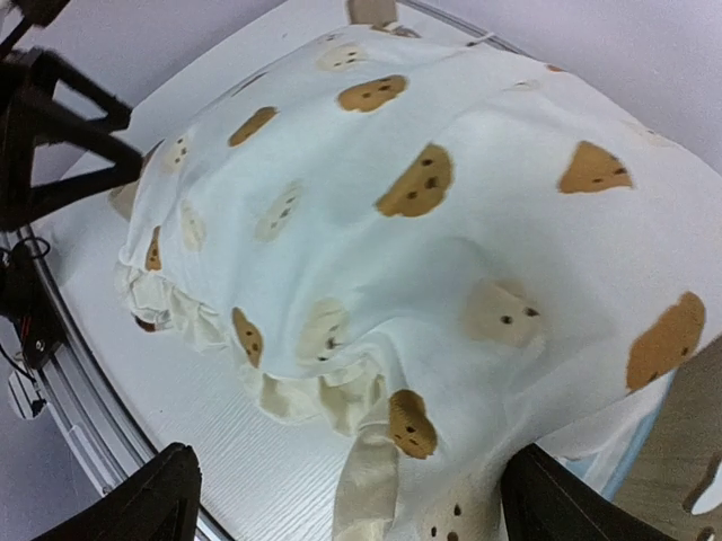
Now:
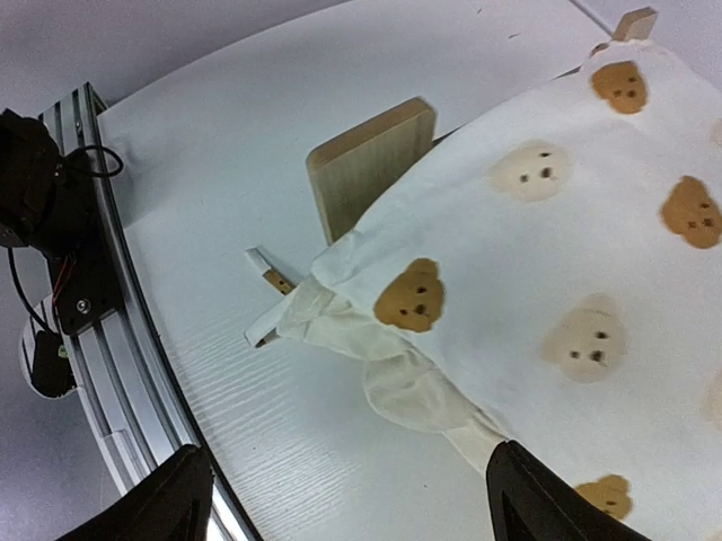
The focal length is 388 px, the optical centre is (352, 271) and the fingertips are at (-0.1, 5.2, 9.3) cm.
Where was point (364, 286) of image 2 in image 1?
[140, 255]
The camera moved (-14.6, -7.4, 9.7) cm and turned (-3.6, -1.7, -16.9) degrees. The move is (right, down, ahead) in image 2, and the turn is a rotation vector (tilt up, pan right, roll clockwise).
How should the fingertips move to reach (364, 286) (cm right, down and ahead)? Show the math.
In image 1: (140, 255)
Lens distortion: too large to triangulate
Estimated depth: about 18.7 cm
Right of the camera = (x - centre x) * depth / focal length = (364 - 352) * 18.7 / 388 = 0.6 cm
Down from the camera = (y - centre y) * depth / focal length = (286 - 271) * 18.7 / 388 = 0.7 cm
Offset = (right, down, depth) - fingertips = (0.6, 0.7, 18.7) - (-0.1, 5.2, 9.3) = (0.7, -4.5, 9.4) cm
Would closing now pinch that exact spot? no
